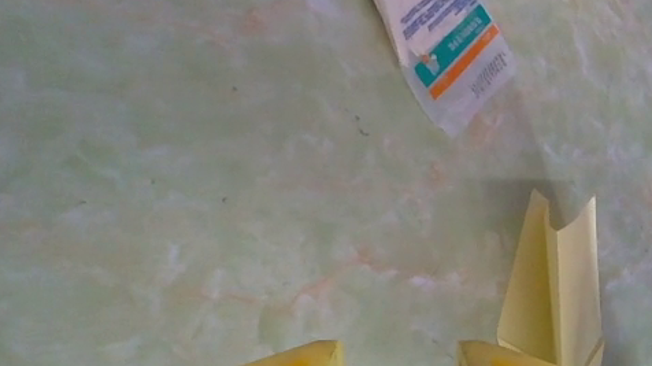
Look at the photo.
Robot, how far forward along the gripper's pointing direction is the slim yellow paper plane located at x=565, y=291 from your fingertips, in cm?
18.8 centimetres.
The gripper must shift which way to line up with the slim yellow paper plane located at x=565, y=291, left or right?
Right.
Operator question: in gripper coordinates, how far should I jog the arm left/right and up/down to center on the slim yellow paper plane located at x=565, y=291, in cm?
10.2 centimetres right / 15.9 centimetres down.
